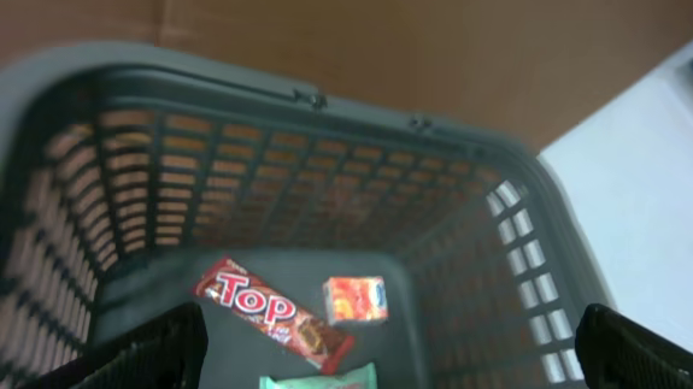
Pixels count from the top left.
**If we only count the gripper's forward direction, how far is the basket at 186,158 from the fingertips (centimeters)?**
Close to 20.1 cm.

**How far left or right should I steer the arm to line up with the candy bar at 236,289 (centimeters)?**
Roughly 16.1 cm left for the candy bar at 236,289.

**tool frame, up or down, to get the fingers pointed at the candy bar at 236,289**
In the end effector's frame, pointing straight at the candy bar at 236,289 requires the gripper to move down.

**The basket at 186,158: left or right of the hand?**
Left.

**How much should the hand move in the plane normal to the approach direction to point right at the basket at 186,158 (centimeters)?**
The alignment correction needed for the basket at 186,158 in the end effector's frame is 15.1 cm left and 3.7 cm down.

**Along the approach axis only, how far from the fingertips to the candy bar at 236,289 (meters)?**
0.254 m or so.

